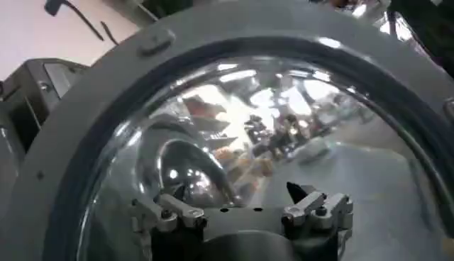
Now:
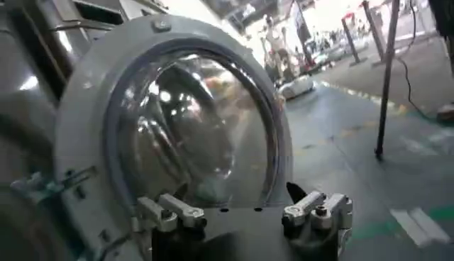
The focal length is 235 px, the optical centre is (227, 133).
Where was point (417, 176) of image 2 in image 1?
out of view
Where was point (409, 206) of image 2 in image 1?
out of view
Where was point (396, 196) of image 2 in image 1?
out of view
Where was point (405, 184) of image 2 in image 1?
out of view
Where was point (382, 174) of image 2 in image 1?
[441, 246]
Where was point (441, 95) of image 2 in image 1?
out of view
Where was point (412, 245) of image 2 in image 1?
out of view
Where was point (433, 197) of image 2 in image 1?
out of view
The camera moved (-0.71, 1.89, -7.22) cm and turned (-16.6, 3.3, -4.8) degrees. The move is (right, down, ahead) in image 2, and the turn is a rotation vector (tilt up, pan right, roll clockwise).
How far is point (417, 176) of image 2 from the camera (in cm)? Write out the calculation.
Same point in image 1: out of view, so can't triangulate
Estimated depth: about 95.1 cm
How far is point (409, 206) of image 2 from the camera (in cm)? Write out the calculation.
Same point in image 1: out of view, so can't triangulate
Estimated depth: about 83.2 cm
